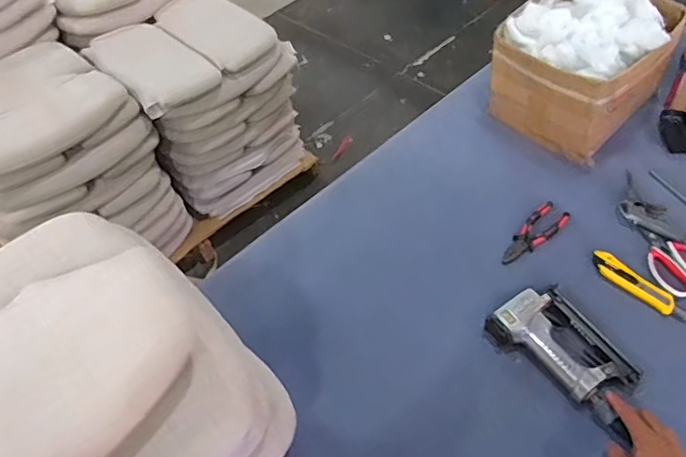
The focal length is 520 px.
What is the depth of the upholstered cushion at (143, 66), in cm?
154.3
